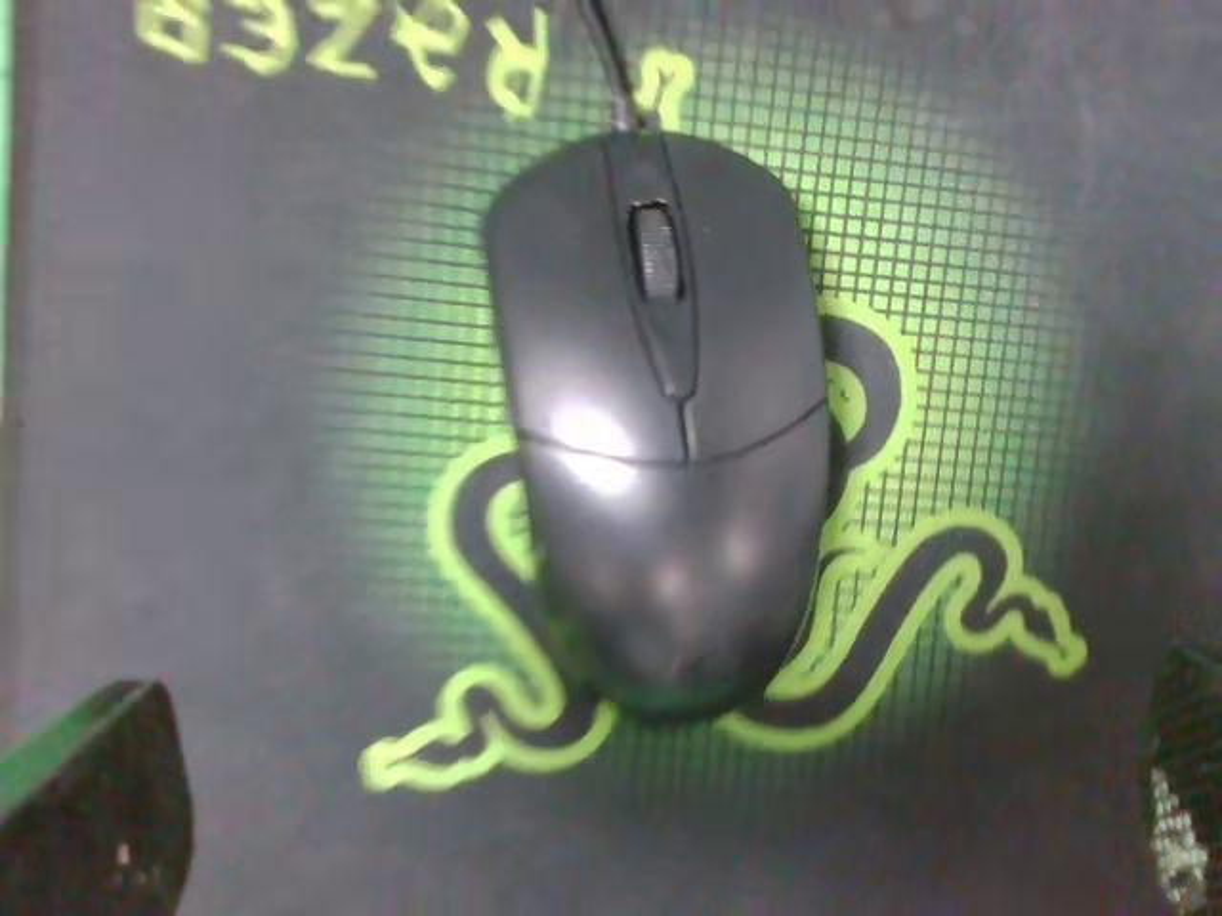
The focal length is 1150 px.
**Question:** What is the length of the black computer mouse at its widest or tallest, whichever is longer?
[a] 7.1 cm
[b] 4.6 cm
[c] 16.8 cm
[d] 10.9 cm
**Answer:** [d] 10.9 cm

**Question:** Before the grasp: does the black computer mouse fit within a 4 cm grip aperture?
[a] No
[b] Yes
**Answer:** [a] No

